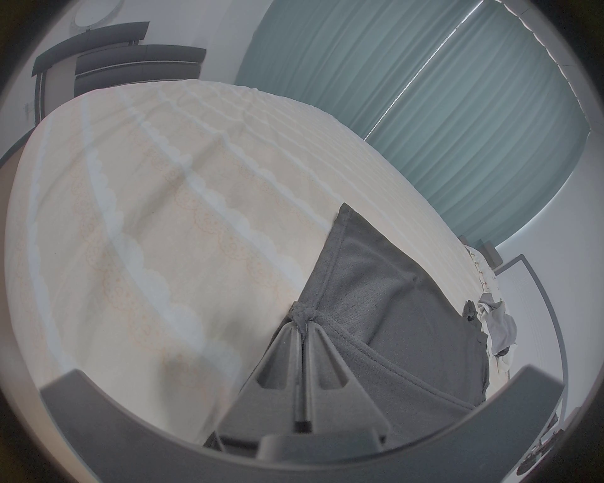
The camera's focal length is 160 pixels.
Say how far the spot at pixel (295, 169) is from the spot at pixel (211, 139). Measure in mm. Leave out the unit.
120
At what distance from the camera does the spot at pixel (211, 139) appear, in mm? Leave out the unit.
169
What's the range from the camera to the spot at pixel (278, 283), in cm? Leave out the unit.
11.8
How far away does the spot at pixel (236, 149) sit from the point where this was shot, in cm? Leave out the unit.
18.4
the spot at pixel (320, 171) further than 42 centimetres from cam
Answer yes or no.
no
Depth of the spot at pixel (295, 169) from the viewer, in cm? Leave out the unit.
22.3
